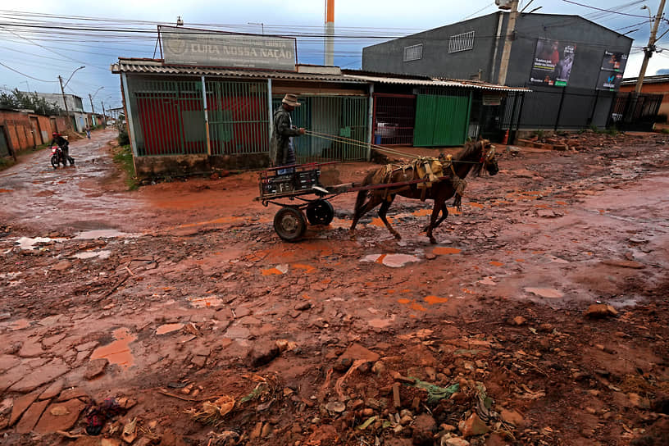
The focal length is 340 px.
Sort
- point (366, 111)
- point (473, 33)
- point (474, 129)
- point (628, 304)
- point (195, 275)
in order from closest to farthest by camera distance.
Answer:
1. point (628, 304)
2. point (195, 275)
3. point (366, 111)
4. point (474, 129)
5. point (473, 33)

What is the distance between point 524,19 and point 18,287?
2620 centimetres

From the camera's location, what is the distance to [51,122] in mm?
29438

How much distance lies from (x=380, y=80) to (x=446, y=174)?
9.78 m

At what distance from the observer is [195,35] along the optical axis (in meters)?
11.4

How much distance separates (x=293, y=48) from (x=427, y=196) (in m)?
10.0

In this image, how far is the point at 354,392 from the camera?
2.63 m

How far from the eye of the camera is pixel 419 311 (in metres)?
3.86

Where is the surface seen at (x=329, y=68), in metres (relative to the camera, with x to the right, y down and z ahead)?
(-0.19, -6.54, 14.48)

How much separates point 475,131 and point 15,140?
26340mm

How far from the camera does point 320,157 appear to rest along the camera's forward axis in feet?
46.2

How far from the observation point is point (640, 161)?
13.3 m

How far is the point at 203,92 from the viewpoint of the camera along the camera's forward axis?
11.2m

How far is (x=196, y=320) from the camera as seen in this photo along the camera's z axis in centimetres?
373

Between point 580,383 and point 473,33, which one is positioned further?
point 473,33

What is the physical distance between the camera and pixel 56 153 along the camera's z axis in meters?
14.4

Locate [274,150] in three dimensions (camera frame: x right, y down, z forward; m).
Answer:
(-1.11, -1.33, 6.29)

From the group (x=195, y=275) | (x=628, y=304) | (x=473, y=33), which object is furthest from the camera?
(x=473, y=33)

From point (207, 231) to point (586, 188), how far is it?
32.9ft

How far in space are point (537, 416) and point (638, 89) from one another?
100.0 feet

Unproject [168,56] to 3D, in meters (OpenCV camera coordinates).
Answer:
(-5.46, -5.49, 11.26)

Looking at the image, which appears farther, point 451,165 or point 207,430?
point 451,165
